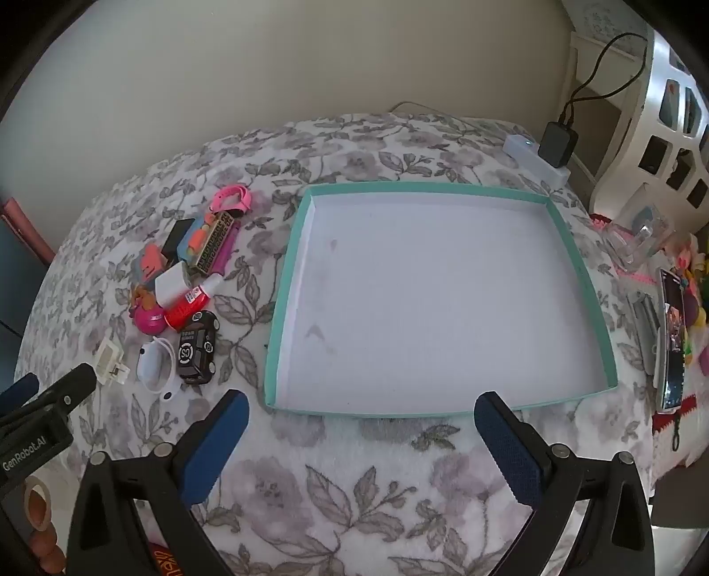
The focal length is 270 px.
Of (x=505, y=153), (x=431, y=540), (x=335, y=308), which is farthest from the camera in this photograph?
(x=505, y=153)

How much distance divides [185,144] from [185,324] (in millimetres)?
552

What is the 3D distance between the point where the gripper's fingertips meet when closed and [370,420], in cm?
8.1

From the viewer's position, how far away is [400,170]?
33.1cm

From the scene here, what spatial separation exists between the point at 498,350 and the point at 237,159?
483 millimetres

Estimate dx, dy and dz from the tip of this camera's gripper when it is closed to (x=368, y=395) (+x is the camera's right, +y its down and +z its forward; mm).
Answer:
(6, 27, 75)

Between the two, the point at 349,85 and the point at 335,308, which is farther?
the point at 349,85

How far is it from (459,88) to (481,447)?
0.61 m

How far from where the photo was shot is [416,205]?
11.51 inches

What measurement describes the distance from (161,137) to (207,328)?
626 millimetres

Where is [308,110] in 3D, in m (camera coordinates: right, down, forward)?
(-0.108, -0.424, 0.454)

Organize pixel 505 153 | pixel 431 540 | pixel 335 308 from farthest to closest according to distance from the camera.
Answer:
pixel 505 153
pixel 335 308
pixel 431 540

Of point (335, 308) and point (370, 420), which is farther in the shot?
point (335, 308)

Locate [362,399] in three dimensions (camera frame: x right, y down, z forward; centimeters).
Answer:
(0.2, 6.7, 20.3)

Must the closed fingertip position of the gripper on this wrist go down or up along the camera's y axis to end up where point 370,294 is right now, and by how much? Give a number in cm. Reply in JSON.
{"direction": "up", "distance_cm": 5.2}

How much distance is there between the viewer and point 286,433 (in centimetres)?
19.5

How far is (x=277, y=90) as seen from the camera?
1.337 feet

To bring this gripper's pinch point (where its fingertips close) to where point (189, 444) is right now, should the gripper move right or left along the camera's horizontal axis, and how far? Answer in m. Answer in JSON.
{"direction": "left", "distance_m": 0.053}

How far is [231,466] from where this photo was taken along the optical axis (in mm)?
183

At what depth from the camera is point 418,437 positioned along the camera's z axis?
0.612 ft

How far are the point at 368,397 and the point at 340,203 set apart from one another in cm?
21.6

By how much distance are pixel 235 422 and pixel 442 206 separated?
0.29 metres

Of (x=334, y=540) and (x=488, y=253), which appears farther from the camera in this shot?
(x=488, y=253)

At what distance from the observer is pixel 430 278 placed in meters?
0.25

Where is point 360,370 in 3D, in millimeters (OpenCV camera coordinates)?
(1, 46, 214)

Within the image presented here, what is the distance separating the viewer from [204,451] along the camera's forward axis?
66 mm

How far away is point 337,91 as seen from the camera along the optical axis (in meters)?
0.42
